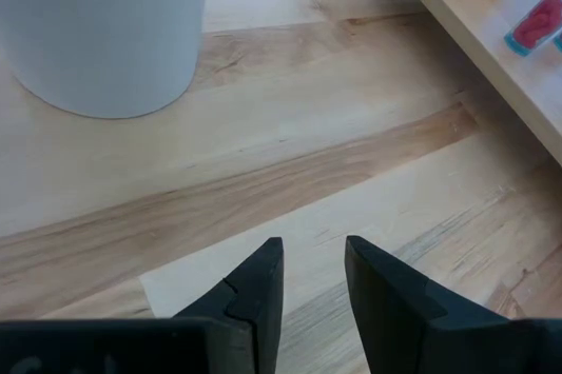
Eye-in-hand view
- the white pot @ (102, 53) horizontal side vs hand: left
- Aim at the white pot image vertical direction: up
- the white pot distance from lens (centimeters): 13.0
